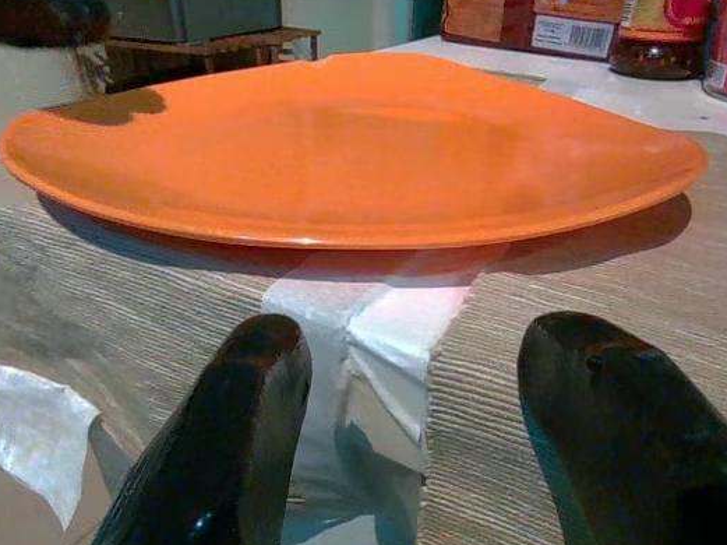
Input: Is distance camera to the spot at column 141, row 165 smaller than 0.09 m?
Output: no
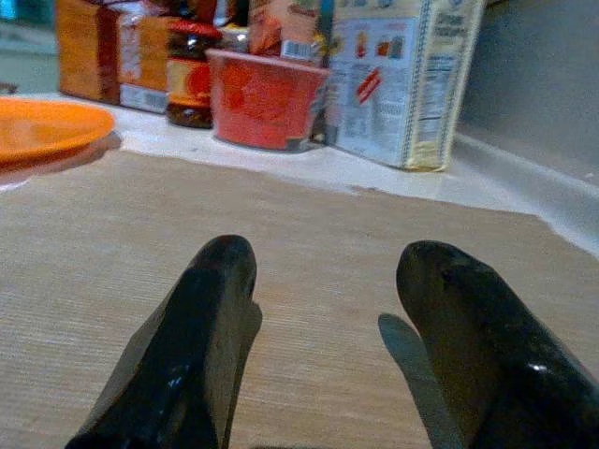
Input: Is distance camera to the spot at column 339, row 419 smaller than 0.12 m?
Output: yes
